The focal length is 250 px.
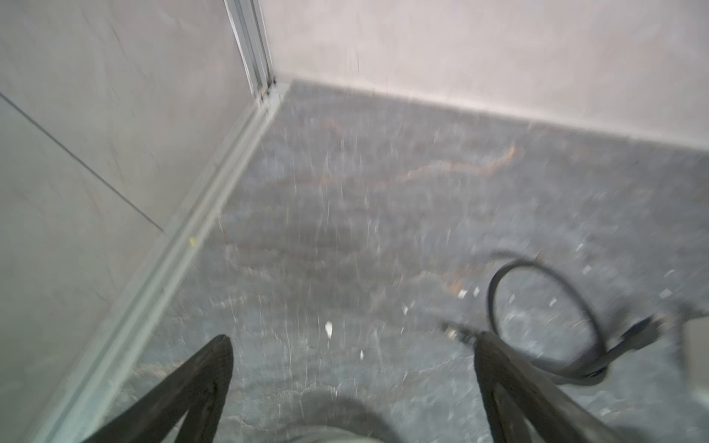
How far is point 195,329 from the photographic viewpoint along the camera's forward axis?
8.57 inches

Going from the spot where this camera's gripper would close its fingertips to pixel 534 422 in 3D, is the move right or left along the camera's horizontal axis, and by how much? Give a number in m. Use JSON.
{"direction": "right", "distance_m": 0.049}

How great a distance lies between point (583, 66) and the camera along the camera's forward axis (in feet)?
1.105

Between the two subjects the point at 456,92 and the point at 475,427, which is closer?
the point at 475,427

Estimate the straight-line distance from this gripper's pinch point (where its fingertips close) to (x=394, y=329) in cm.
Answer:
14.4

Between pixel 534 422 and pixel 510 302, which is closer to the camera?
pixel 534 422

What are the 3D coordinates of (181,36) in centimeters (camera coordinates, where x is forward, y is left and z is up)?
(28.5, 19.9, 18.7)

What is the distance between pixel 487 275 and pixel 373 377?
5.77 inches

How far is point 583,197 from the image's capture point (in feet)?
1.016

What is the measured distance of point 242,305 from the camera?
0.229 m

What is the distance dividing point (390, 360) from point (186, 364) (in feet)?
0.579

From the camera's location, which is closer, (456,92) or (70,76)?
(70,76)

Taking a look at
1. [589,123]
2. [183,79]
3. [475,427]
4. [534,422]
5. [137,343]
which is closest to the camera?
[534,422]

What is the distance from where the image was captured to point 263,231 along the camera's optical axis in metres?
0.269

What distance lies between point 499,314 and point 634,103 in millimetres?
376

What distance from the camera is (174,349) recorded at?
8.23 inches

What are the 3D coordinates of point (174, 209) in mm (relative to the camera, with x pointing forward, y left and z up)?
(317, 229, 1)

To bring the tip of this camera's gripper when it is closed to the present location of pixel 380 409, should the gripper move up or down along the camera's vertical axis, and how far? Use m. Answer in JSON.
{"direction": "down", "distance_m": 0.095}

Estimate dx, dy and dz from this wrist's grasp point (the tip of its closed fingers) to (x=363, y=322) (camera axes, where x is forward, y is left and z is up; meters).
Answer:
(0.132, -0.010, -0.044)

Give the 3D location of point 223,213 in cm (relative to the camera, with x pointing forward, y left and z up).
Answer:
(27.9, 14.6, -0.4)

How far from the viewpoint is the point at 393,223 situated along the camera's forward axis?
280mm

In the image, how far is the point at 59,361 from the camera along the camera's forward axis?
0.709 ft

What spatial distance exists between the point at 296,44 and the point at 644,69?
0.488 meters

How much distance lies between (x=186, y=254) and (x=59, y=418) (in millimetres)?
143

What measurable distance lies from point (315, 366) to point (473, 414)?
0.130 metres

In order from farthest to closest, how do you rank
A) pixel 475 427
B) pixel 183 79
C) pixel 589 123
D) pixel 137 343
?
pixel 589 123
pixel 183 79
pixel 137 343
pixel 475 427

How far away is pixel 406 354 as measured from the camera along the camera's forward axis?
0.214 m
